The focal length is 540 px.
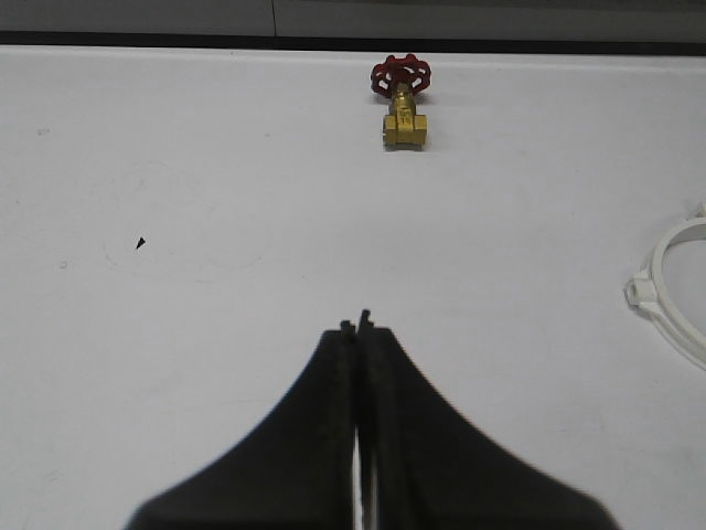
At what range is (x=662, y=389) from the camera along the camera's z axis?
33.9cm

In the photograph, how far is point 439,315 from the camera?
1.200ft

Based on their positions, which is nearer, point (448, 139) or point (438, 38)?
point (448, 139)

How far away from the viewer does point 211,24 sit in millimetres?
523

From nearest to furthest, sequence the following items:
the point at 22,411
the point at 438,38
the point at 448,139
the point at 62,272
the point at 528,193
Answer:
the point at 22,411, the point at 62,272, the point at 528,193, the point at 448,139, the point at 438,38

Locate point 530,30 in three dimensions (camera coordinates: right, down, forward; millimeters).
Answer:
(171, -204, 529)

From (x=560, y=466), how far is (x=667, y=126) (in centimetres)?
32.7

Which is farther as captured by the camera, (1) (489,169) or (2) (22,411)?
(1) (489,169)

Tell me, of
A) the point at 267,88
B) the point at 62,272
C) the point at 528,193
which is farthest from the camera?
the point at 267,88

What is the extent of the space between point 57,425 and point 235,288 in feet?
0.43

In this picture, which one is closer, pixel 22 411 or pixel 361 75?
pixel 22 411

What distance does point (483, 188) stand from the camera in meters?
0.43

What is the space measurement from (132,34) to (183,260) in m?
0.28

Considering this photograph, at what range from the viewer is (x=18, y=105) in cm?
47.3

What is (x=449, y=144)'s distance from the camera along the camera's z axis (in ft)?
1.51

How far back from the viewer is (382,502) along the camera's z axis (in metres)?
0.07

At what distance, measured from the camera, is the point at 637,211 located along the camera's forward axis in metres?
0.42

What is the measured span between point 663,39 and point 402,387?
58.2cm

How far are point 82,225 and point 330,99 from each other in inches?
9.10

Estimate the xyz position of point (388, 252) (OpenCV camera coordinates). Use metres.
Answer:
(0.026, 0.009, 0.395)

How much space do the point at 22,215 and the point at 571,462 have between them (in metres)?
0.41

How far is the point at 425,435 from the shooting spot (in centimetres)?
7.5

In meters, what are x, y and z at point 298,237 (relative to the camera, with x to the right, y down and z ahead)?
(-0.041, -0.002, 0.400)
